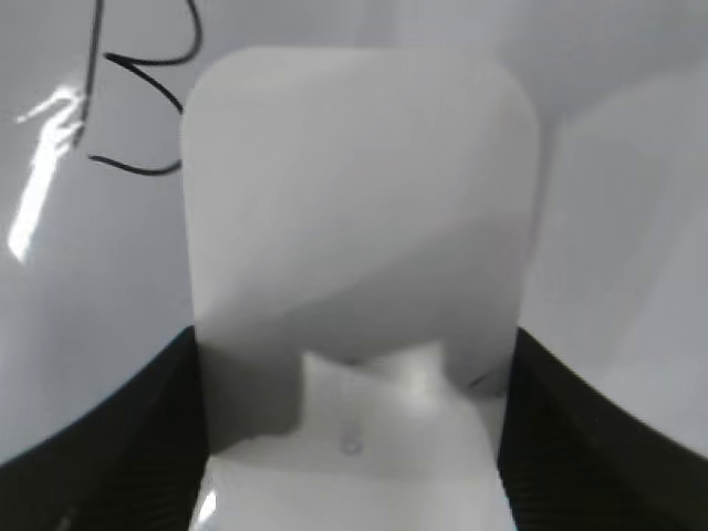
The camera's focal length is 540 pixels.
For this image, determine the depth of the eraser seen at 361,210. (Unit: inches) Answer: approximately 3.8 in
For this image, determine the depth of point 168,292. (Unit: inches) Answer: approximately 8.7 in
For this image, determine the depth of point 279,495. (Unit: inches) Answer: approximately 4.7 in
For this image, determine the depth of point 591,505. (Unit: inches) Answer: approximately 2.8 in
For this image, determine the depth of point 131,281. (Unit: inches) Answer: approximately 8.7 in
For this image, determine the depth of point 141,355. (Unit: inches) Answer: approximately 9.0 in
